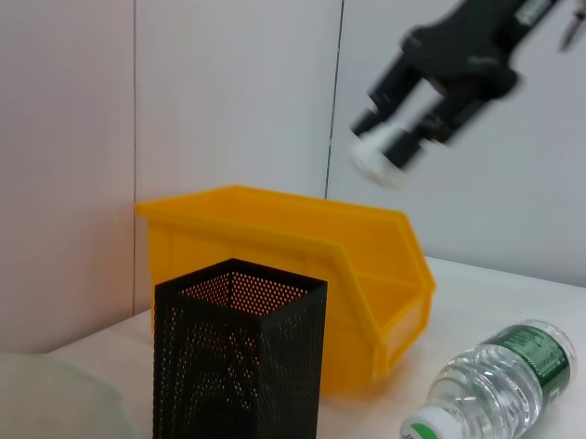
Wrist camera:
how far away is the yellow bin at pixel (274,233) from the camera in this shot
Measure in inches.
That's 15.4 in.
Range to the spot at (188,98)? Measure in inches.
22.0 in, roughly.
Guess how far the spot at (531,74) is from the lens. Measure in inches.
About 28.3 in.
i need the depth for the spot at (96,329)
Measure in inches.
The camera is 20.0 in from the spot at (96,329).
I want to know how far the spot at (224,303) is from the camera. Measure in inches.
14.1 in.
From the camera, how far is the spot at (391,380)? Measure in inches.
I'd say 17.5 in.
